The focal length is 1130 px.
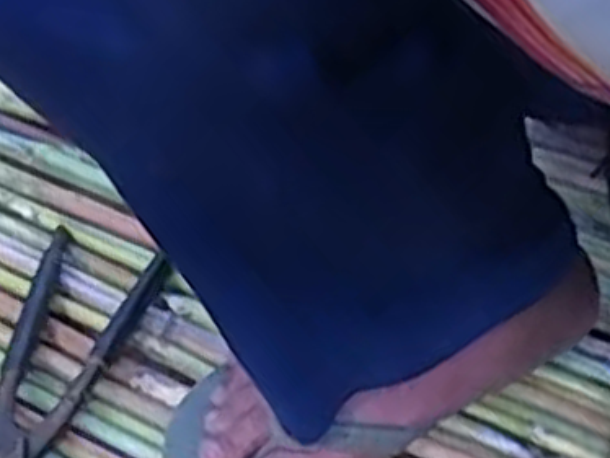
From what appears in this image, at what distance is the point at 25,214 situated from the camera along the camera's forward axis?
2.481ft

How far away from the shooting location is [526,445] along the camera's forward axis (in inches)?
25.02

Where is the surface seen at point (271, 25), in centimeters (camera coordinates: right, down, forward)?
(-1.0, -6.1, 33.9)

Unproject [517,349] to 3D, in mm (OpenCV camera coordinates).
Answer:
(108, 62, 601)

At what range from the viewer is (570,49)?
0.245 meters

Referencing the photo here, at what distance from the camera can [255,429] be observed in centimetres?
60.0

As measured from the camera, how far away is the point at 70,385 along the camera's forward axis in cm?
63.3

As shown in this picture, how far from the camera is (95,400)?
2.088 ft

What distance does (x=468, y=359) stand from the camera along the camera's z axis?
0.582 metres

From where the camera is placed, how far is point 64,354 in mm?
665

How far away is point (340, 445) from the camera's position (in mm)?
578
